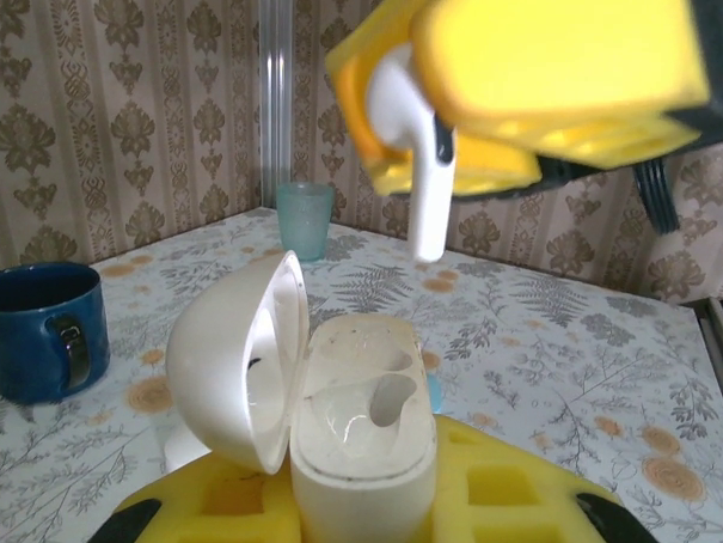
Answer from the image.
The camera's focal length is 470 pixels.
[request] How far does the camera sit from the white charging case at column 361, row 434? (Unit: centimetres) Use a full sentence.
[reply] The depth of the white charging case at column 361, row 434 is 6.2 cm.
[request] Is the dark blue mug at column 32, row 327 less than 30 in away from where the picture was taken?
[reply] Yes
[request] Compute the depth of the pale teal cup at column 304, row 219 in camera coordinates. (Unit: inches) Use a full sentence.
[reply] From the viewpoint of this photo, the pale teal cup at column 304, row 219 is 24.4 in away.
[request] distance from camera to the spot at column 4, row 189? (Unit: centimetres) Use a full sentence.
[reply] The distance between the lens and the spot at column 4, row 189 is 50.1 cm.
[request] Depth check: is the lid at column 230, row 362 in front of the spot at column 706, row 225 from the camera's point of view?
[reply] Yes
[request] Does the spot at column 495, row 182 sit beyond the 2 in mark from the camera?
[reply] Yes
